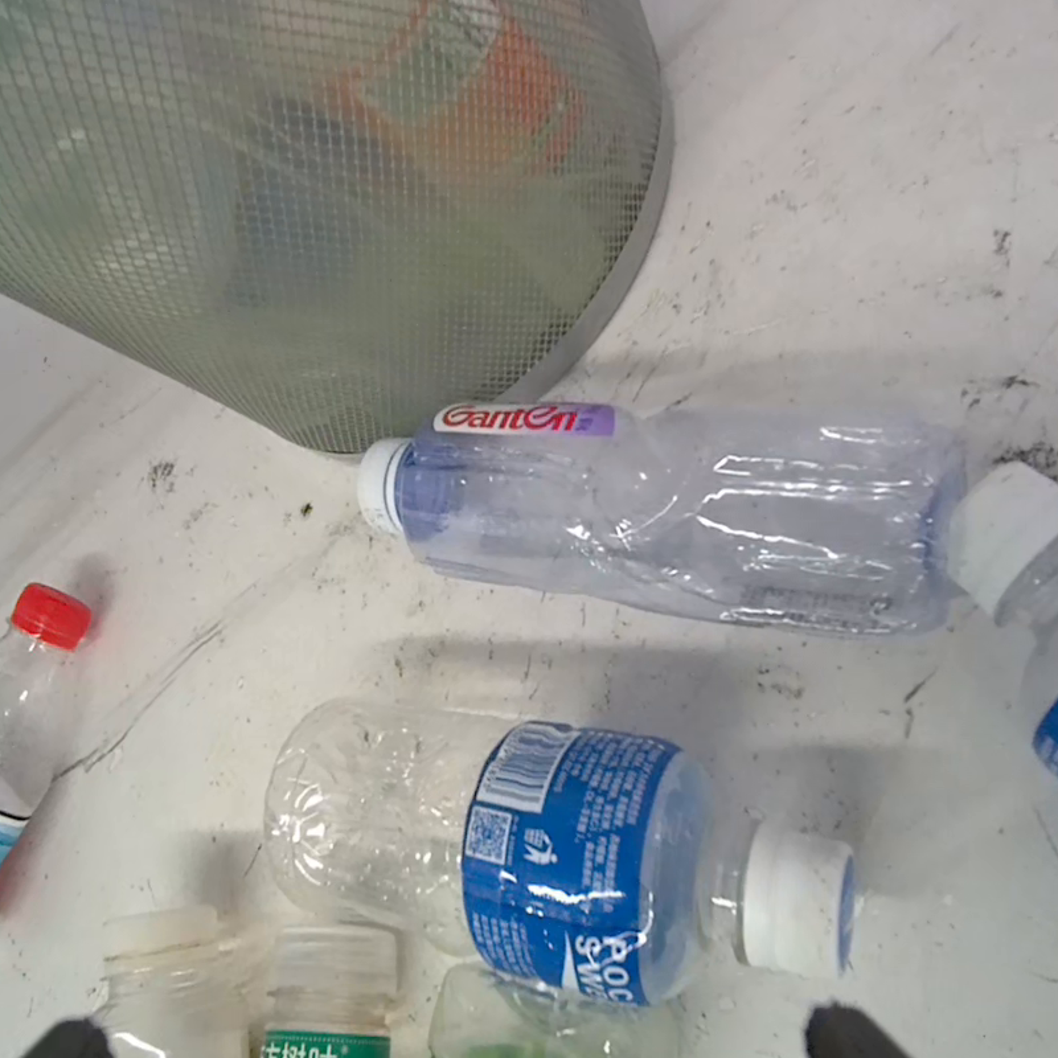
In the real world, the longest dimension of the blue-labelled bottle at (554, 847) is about 160mm.
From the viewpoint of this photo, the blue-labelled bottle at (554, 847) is 216mm away.
